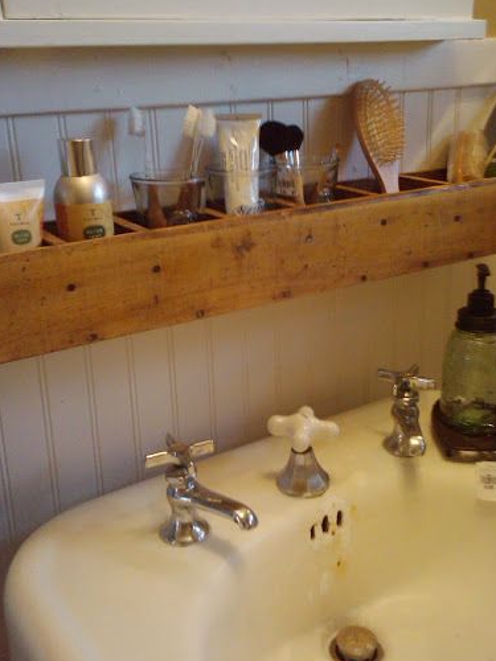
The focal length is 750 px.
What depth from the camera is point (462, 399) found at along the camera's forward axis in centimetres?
89

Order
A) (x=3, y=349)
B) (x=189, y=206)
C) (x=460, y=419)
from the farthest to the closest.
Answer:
(x=460, y=419)
(x=189, y=206)
(x=3, y=349)

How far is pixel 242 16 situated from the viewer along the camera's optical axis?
681 millimetres

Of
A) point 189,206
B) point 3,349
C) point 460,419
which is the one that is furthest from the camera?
point 460,419

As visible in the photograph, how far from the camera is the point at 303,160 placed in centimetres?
85

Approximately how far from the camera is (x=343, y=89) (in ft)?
2.80

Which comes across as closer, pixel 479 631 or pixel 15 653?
pixel 15 653

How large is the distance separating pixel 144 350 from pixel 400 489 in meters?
0.32

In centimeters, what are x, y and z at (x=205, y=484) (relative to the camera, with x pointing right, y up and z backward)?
(-5, -16, -81)

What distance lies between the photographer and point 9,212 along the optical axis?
0.61 meters

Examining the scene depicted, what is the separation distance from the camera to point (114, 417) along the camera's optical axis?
0.83 metres

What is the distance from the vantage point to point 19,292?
1.93 ft

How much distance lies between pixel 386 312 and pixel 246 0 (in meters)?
0.46

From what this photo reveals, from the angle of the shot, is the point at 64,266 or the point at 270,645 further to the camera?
the point at 270,645

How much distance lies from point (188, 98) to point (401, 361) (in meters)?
0.48

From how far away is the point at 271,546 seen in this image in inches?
29.2

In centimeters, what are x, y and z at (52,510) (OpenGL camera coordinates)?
(-21, -19, -82)

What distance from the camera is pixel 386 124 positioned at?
844 mm

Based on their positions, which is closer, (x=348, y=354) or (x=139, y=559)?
(x=139, y=559)

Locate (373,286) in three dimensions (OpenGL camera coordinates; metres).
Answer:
(0.16, 0.06, -0.97)

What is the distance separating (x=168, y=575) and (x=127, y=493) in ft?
0.47

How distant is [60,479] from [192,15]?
491 millimetres

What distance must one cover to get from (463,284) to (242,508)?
0.55 m
